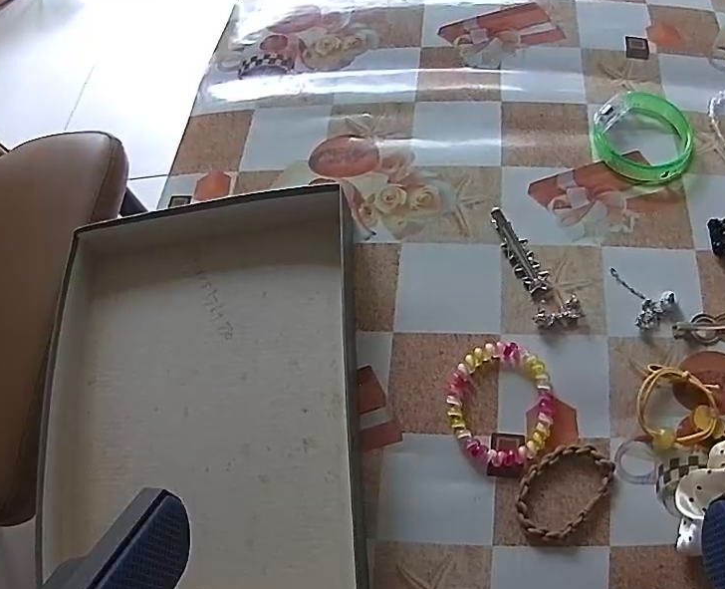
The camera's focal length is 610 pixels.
camera-to-point (226, 340) distance (cm): 40
proximity winner point (231, 511) vs point (430, 91): point (231, 511)
point (561, 62) camera depth (cm): 46
point (503, 493) distance from viewpoint (cm): 33
farther target (point (116, 28), point (228, 450)): point (116, 28)
distance from point (503, 493) to point (430, 91) (cm): 31
